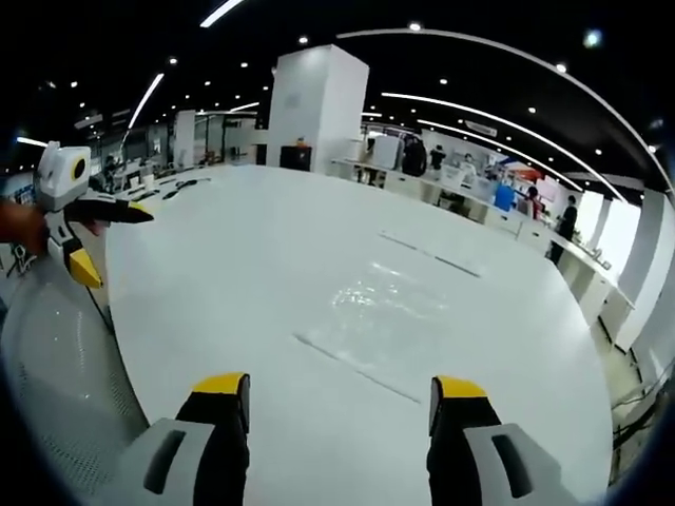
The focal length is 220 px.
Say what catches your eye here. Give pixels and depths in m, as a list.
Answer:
- white pillar (315, 111): 2.234 m
- bag (385, 319): 0.296 m

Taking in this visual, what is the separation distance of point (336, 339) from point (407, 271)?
0.739 feet

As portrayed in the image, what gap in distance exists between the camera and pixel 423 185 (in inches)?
90.41

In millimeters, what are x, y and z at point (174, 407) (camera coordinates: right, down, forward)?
(-159, 132, 140)

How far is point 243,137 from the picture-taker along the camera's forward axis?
4937mm

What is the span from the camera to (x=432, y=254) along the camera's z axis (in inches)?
19.80

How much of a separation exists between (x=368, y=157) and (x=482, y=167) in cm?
463.2

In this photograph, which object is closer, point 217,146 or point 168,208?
point 168,208

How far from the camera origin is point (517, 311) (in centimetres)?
34.5

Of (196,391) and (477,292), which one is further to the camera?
(477,292)

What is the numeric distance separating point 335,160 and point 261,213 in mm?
2321

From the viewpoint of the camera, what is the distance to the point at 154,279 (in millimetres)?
286

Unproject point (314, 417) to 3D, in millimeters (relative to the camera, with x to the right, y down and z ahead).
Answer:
(-22, 134, 171)

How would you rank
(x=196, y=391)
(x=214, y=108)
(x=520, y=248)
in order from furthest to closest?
(x=214, y=108)
(x=520, y=248)
(x=196, y=391)

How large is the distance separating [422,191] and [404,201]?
5.518ft

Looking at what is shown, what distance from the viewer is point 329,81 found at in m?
2.027

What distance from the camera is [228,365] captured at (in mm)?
201

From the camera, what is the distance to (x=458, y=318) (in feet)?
1.026
